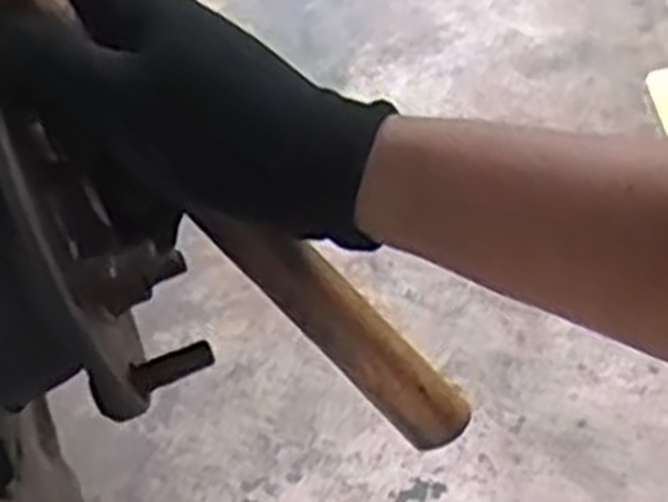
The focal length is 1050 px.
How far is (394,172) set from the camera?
360mm

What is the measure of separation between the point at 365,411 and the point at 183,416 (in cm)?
32.2

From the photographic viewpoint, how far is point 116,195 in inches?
15.62

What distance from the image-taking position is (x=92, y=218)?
38.9 centimetres

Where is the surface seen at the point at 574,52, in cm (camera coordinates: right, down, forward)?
(53.0, -44.0, 225.5)

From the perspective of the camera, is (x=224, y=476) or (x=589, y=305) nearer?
(x=589, y=305)

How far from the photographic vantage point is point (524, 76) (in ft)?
7.326

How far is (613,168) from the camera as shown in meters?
0.347

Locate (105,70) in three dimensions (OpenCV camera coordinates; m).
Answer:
(-0.074, -0.060, 0.362)

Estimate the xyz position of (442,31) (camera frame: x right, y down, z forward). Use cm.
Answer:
(25.4, -51.5, 243.2)

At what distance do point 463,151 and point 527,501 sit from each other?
1.332 metres

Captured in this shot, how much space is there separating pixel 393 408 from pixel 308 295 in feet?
0.219

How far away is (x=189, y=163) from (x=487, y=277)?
114 mm

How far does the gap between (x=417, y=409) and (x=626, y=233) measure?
145 millimetres

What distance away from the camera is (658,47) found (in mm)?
2292

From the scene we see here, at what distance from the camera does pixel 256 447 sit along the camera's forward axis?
1.798 metres

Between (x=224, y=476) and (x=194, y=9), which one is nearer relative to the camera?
(x=194, y=9)

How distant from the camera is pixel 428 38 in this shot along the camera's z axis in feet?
7.908

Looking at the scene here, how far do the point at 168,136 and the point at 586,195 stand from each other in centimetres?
14.4

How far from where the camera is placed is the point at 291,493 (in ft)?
5.631
